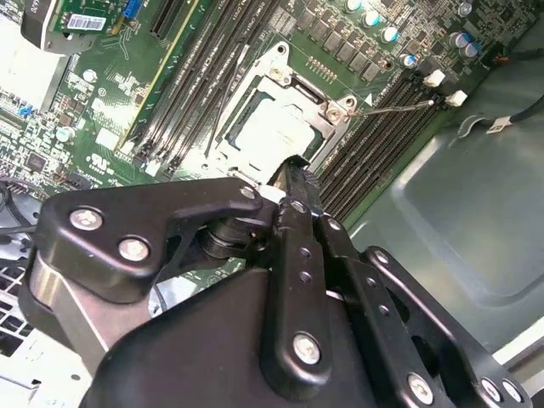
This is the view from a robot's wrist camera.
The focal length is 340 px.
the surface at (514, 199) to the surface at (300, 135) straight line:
12.7 cm
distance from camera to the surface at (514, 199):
15.6 cm
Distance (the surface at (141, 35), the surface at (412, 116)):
18.5 cm
